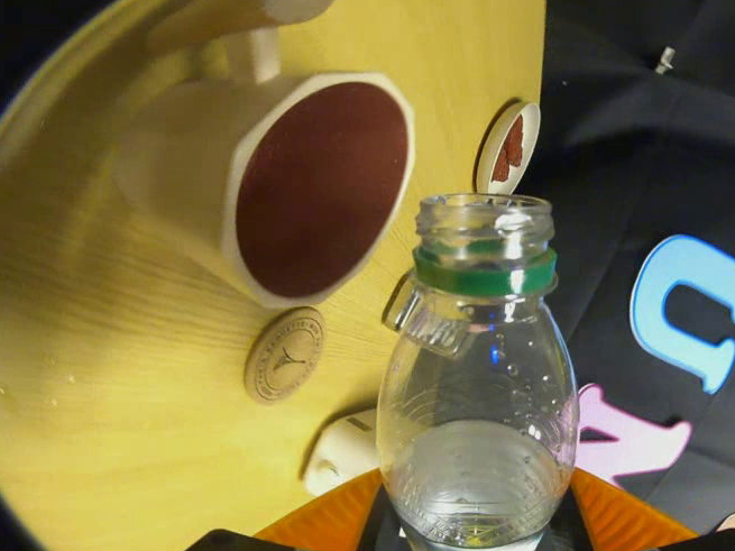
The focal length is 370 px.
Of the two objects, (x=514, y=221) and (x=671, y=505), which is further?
(x=671, y=505)

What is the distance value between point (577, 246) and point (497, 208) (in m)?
0.665

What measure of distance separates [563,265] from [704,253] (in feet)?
1.070

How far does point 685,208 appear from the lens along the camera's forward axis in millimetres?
560

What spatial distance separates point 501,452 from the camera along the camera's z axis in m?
0.079

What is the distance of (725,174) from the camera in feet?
1.758

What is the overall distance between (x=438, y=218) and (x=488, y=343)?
0.120 ft

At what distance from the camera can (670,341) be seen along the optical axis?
505 millimetres

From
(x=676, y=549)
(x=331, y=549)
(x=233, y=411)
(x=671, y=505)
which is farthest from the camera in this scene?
(x=671, y=505)

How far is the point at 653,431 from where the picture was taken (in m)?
0.468

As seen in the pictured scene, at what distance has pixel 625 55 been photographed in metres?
0.605

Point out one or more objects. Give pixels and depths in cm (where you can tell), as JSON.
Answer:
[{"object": "yellow wooden table", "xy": [91, 393]}, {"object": "round cork coaster", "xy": [283, 352], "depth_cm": 27.2}, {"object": "white cup", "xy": [282, 186]}, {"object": "small round white-rimmed disc", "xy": [508, 148]}, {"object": "clear plastic bottle", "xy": [478, 393]}]

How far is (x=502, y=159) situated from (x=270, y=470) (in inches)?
21.74

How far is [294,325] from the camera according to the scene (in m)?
0.275

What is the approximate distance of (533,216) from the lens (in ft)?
0.248

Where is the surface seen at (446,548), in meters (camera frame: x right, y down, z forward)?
(0.017, 0.101, 0.087)

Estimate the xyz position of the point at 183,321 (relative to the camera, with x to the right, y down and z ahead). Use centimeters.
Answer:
(-10.6, 2.5, 18.8)

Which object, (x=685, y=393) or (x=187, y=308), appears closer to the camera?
(x=187, y=308)
